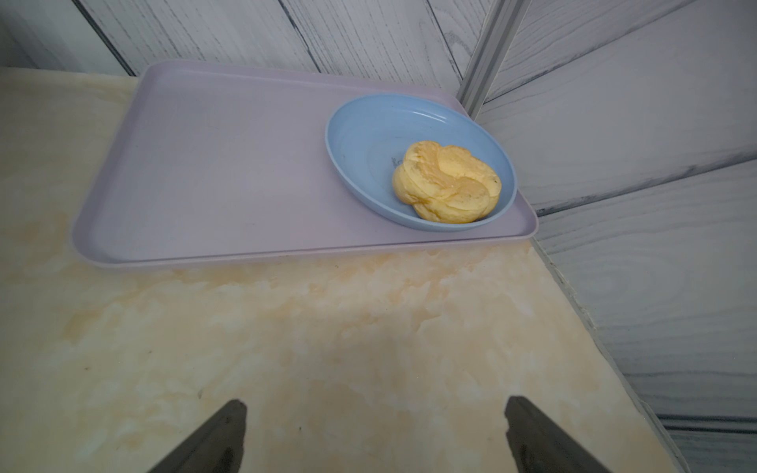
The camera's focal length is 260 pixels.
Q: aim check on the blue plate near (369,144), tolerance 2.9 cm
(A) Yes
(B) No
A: (B)
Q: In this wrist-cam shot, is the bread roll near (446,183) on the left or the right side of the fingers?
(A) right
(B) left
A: (A)
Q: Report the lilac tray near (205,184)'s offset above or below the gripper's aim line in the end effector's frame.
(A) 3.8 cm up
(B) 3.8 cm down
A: (A)
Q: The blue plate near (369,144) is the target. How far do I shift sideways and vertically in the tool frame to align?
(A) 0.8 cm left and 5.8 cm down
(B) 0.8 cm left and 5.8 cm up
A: (B)
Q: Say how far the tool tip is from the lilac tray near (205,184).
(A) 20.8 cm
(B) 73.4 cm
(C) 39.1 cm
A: (A)
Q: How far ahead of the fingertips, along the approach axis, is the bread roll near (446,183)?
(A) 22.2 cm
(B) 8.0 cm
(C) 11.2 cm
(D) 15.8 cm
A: (D)
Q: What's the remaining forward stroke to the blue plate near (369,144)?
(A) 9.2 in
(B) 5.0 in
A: (A)
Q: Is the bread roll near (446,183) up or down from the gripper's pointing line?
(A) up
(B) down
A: (A)
